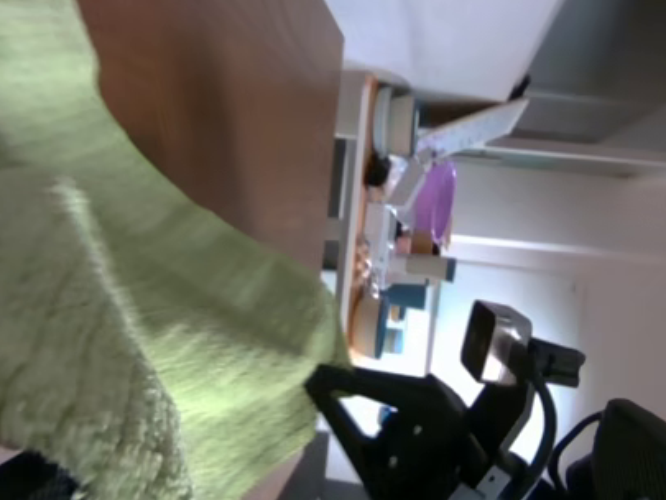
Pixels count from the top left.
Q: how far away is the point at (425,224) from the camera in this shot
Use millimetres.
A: 1913 millimetres
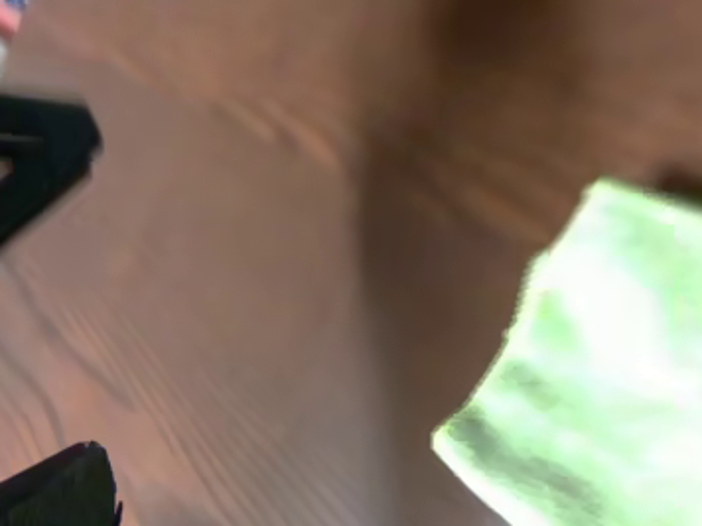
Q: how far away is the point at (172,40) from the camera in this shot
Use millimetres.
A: 460 millimetres
